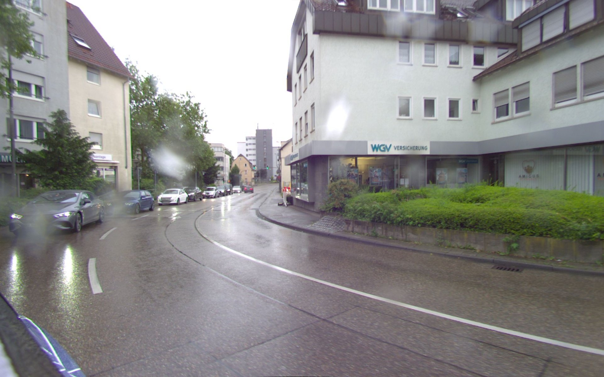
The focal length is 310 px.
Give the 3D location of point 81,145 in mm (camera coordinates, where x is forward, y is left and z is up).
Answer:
(19221, 13189, 2494)

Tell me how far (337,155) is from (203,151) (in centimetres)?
3265

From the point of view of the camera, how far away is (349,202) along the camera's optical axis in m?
11.4

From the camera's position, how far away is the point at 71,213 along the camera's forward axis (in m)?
11.4

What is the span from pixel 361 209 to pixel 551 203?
16.7 ft

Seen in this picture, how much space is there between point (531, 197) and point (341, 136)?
9.35 meters

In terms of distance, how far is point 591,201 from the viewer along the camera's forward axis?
6.80 m

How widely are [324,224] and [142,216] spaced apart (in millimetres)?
11174

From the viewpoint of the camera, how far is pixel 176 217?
16932 millimetres

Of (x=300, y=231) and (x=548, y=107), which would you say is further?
(x=548, y=107)

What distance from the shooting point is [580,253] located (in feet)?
20.2

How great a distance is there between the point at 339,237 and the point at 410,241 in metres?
2.27

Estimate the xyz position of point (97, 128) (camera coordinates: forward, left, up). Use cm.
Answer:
(2656, 1692, 485)

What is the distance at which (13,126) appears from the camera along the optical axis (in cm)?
1918

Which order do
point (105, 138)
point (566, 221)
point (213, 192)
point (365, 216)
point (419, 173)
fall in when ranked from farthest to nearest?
1. point (213, 192)
2. point (105, 138)
3. point (419, 173)
4. point (365, 216)
5. point (566, 221)

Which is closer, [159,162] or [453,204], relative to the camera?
[453,204]

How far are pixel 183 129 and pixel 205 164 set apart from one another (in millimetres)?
6881

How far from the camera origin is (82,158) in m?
18.6

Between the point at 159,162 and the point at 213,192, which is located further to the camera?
the point at 213,192

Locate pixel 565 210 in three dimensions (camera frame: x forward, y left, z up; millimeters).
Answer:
(6665, -5702, -474)

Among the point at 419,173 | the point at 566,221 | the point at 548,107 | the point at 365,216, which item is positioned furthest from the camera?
the point at 419,173

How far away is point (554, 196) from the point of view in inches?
290

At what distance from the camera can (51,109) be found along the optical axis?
68.3 ft
